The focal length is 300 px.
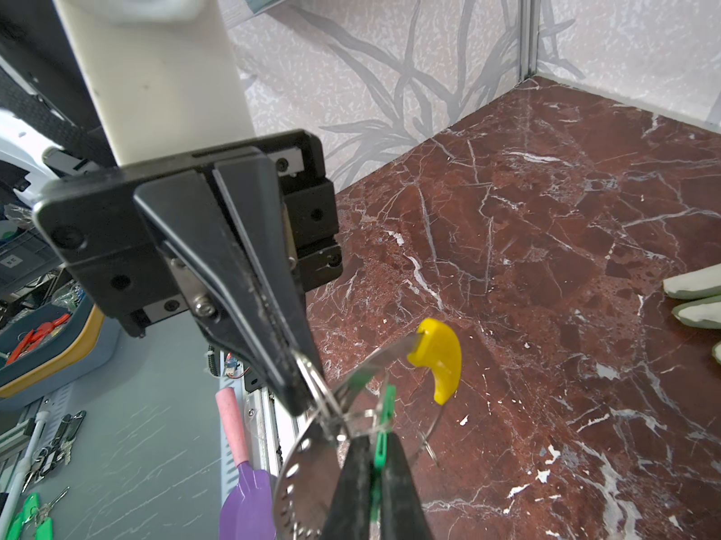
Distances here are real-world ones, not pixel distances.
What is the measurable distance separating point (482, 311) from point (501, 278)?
5.6 cm

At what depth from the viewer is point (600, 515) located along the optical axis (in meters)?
0.257

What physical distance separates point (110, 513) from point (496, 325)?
582mm

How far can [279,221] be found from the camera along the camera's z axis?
0.098 metres

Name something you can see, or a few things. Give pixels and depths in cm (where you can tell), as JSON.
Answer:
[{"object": "keyring", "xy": [374, 369]}, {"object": "keys", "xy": [388, 402], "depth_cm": 8.6}]

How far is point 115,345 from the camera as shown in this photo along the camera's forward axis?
25.52 inches

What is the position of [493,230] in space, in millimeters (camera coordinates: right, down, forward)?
(212, -58, 477)

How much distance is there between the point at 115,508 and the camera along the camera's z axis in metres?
0.433

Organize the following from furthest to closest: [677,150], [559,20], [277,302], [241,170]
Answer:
[559,20], [677,150], [241,170], [277,302]

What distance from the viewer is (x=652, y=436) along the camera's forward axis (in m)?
0.272

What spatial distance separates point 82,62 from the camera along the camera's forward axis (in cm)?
9.2

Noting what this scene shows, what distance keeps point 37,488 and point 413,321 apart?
0.658m

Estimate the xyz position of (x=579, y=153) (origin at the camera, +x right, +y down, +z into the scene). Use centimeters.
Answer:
(37.3, -18.6, 50.5)

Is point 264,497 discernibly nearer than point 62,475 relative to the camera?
Yes

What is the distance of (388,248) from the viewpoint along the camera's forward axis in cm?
53.9

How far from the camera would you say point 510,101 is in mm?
664

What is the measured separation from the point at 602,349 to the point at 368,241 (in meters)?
0.373

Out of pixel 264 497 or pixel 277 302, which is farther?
pixel 264 497
